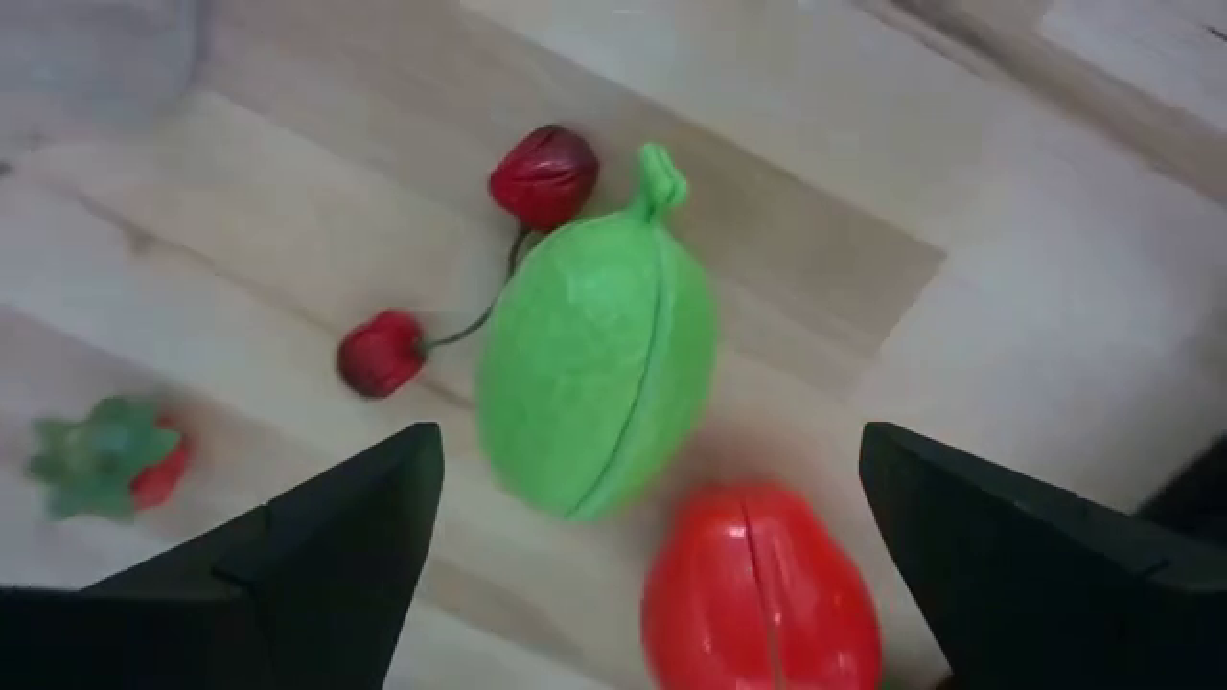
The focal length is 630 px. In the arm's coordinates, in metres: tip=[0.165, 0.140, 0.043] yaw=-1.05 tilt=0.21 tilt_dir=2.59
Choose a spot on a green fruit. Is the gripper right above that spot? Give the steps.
Green fruit: pixel (597, 365)
Going straight down, the gripper lands at: (678, 414)
Offset right in the picture ≈ -0.015 m
Offset up in the picture ≈ 0.011 m
Picture right, in the arm's axes = (cos(yaw), sin(yaw)) = (cos(-1.05), sin(-1.05)) = (0.498, -0.867)
Picture up, in the arm's axes = (-sin(yaw), cos(yaw)) = (0.867, 0.498)
Move = offset right · picture right + offset up · picture up = -0.015 · (0.498, -0.867) + 0.011 · (0.867, 0.498) = (0.002, 0.018) m
Target = tip + move = (0.165, 0.140) + (0.002, 0.018) = (0.167, 0.158) m
Distance to move = √(0.002² + 0.018²) = 0.018 m
Lined up (within 0.02 m)? 0.018 < 0.02, so yes
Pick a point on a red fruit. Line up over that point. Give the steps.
Red fruit: pixel (760, 585)
Going straight down, the gripper lands at: (678, 414)
Offset right in the picture ≈ 0.021 m
Offset up in the picture ≈ -0.046 m
Picture right, in the arm's axes = (cos(yaw), sin(yaw)) = (cos(-1.05), sin(-1.05)) = (0.498, -0.867)
Picture up, in the arm's axes = (-sin(yaw), cos(yaw)) = (0.867, 0.498)
Move = offset right · picture right + offset up · picture up = 0.021 · (0.498, -0.867) + (-0.046) · (0.867, 0.498) = (-0.029, -0.041) m
Target = tip + move = (0.165, 0.140) + (-0.029, -0.041) = (0.136, 0.099) m
Distance to move = √((-0.029)² + (-0.041)²) = 0.050 m
Lined up before moving (within 0.02 m)? 0.050 ≥ 0.02, so no
